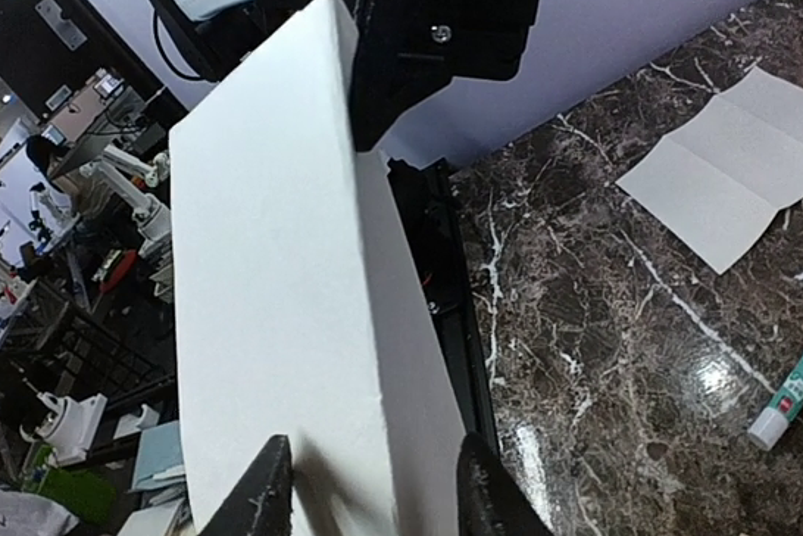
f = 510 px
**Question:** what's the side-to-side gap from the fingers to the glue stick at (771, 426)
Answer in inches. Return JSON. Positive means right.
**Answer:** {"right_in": 10.7}

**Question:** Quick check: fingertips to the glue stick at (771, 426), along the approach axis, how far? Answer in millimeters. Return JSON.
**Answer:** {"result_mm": 95}

